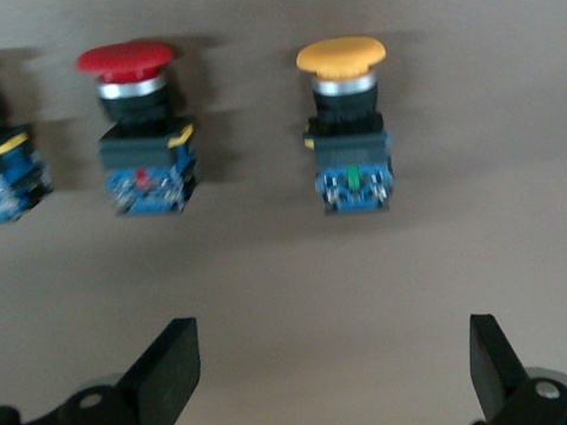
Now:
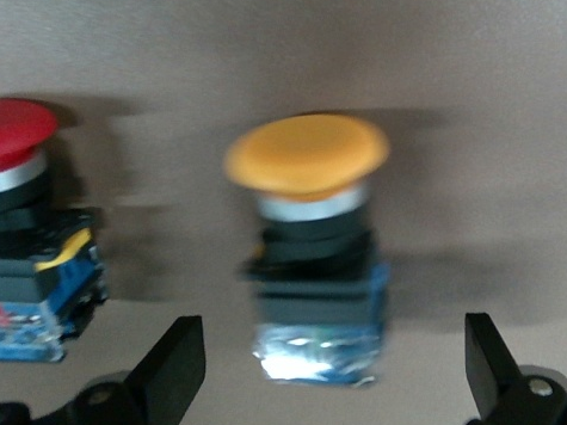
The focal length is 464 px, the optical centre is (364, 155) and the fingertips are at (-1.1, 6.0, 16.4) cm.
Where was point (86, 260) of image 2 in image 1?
[186, 152]
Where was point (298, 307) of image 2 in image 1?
[339, 154]
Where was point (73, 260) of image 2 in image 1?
[184, 146]
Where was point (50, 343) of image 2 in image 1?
[175, 198]
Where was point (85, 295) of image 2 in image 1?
[188, 175]
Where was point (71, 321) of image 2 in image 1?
[184, 189]
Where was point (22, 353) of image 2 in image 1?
[157, 207]
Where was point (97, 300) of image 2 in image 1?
[193, 182]
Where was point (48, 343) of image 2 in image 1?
[174, 198]
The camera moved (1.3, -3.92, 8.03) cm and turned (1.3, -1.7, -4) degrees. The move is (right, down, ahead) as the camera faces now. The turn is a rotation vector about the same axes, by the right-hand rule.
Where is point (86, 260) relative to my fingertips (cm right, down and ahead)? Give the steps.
In image 1: (186, 152)
Lens distortion: small
Without the rotation = (186, 152) rotated by (-1.3, 1.7, 4) degrees = (202, 151)
Parallax in x = 202 − 86 = 116 px
Pixels from centre = 202 − 364 = -162 px
Depth = (focal length × move right − pixels from centre × move ahead) ÷ parallax = (464 × 1.3 − (-162) × 8.03) ÷ 116 = (603.2 − (-1300.86)) ÷ 116 = 1904.06 ÷ 116 = 16.4 cm
Right of the camera ≈ -10.0 cm
Down from the camera ≈ 3.8 cm
From the fingertips = (right, down, depth) − fingertips = (-10.0, 3.8, 16.4) − (-1.1, 6.0, 16.4) = (-8.9, -2.2, 0.0) cm
Would the fingertips close on that exact spot? no
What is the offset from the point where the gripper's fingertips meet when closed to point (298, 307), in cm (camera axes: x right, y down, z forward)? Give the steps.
In image 1: (339, 154)
Lens distortion: small
Without the rotation = (339, 154) rotated by (-1.3, 1.7, 4) degrees = (353, 163)
Parallax in y = 163 − 307 = -144 px
Pixels from centre = 163 − 155 = 8 px
Depth = (focal length × move down − pixels from centre × move ahead) ÷ parallax = (464 × (-3.92) − 8 × 8.03) ÷ (-144) = (-1818.88 − 64.24) ÷ (-144) = -1883.12 ÷ (-144) = 13.1 cm
Right of the camera = (x − centre x) × depth ÷ focal length = (298 − 364) × 13.1 ÷ 464 = -1.9 cm
Down from the camera = (y − centre y) × depth ÷ focal length = (307 − 155) × 13.1 ÷ 464 = 4.3 cm
From the fingertips = (right, down, depth) − fingertips = (-1.9, 4.3, 13.1) − (-1.1, 6.0, 16.4) = (-0.8, -1.7, -3.3) cm
Would the fingertips close on that exact spot? no
